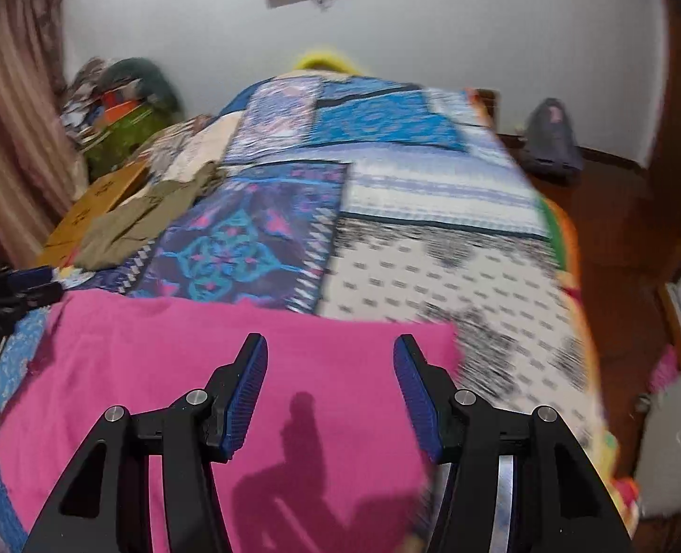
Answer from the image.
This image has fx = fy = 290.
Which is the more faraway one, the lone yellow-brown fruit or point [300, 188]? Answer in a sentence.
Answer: This photo doesn't show any lone yellow-brown fruit.
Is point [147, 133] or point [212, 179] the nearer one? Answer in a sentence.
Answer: Between point [147, 133] and point [212, 179], the lens is nearest to point [212, 179].
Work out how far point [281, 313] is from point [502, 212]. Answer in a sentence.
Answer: The vector from point [281, 313] to point [502, 212] has a length of 24.7 cm.
